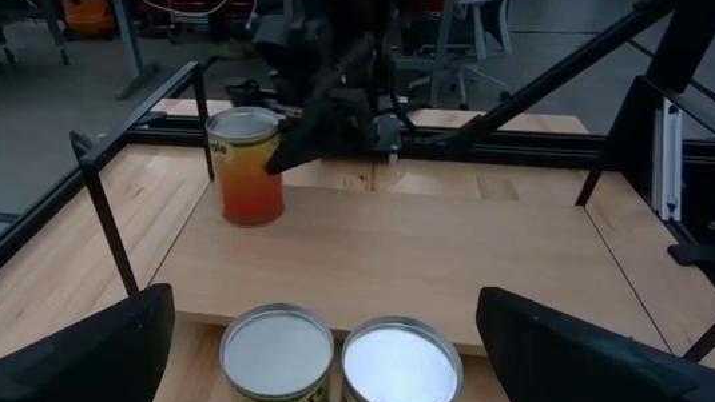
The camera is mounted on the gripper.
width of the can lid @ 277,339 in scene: 2.6 inches
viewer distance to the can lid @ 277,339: 10.4 inches
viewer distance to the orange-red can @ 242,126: 15.3 inches
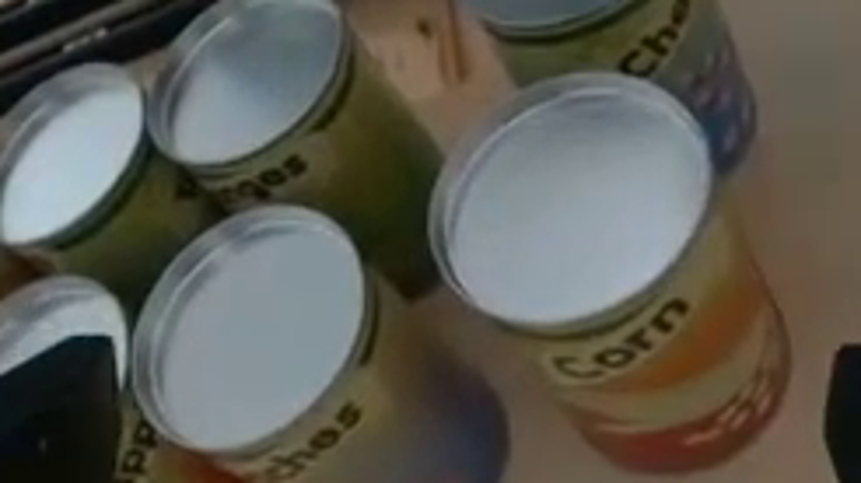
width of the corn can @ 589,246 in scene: 2.2 inches
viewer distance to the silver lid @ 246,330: 11.3 inches
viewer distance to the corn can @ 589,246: 10.0 inches
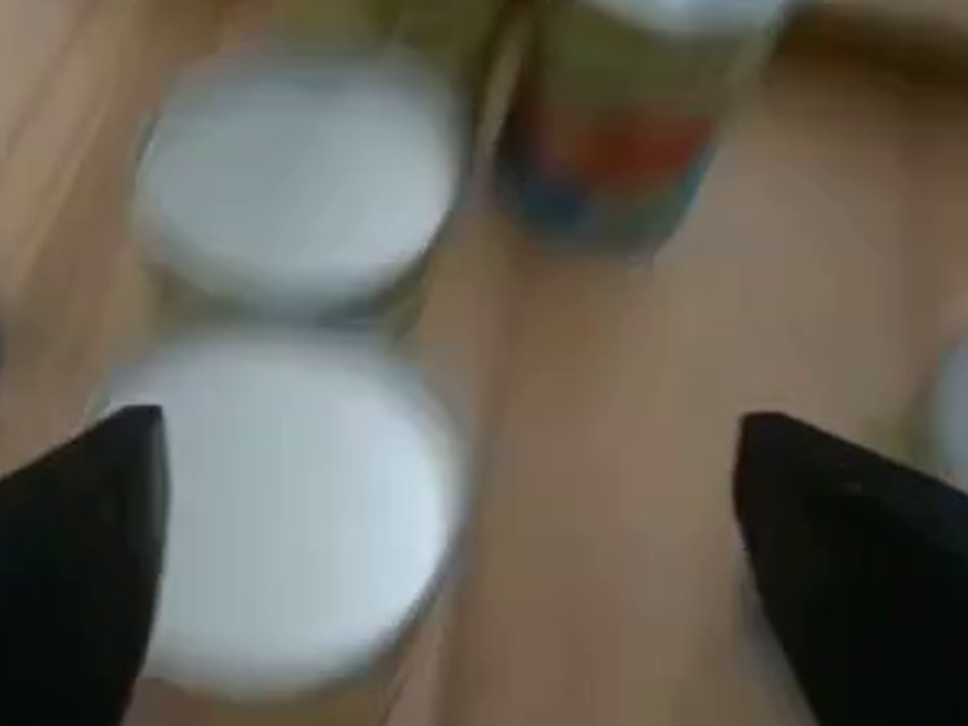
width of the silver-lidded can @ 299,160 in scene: 2.5 inches
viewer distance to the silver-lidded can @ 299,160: 8.4 inches
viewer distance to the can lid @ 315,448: 6.9 inches
